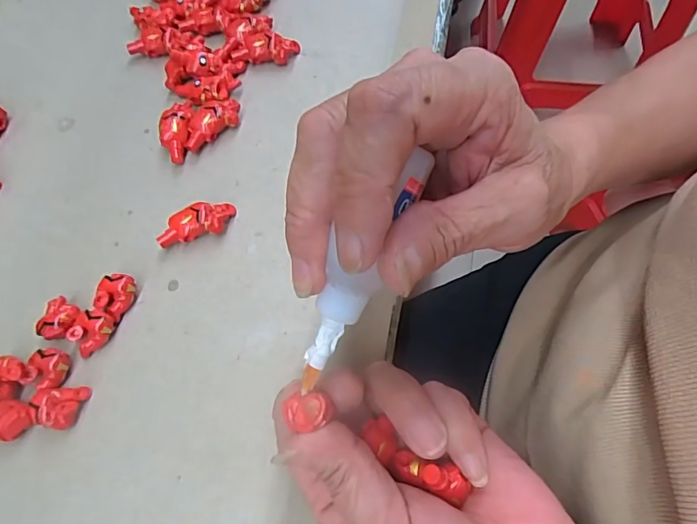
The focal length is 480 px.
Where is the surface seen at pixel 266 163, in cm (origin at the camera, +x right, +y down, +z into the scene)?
(-4.8, -5.8, 28.3)

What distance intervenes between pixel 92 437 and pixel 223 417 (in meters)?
0.06

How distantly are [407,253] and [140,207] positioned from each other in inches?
7.53

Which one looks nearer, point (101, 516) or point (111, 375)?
point (101, 516)

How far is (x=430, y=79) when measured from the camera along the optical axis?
0.13m

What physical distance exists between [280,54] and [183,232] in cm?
13.3

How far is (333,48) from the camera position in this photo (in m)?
0.32

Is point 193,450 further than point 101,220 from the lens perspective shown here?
No

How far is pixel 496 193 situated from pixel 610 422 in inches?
5.72

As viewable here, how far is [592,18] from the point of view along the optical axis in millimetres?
1273

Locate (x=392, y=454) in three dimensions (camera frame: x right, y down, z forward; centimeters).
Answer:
(1.7, 7.6, 19.0)

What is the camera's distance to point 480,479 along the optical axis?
18.0cm

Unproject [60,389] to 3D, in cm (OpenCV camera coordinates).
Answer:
(-13.6, 6.0, 22.8)

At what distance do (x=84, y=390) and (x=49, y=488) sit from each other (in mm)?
43

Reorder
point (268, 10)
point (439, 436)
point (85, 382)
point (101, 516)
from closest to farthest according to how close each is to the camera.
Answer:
point (439, 436) → point (101, 516) → point (85, 382) → point (268, 10)

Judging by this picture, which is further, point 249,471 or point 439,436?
point 249,471

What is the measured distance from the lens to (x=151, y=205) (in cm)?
27.5

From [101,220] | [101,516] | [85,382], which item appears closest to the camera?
[101,516]

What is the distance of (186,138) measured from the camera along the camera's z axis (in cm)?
28.0

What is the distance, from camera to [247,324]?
245 millimetres

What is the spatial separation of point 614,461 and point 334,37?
294 mm

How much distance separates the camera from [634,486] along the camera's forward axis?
0.719 ft

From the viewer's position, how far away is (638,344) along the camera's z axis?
0.23m
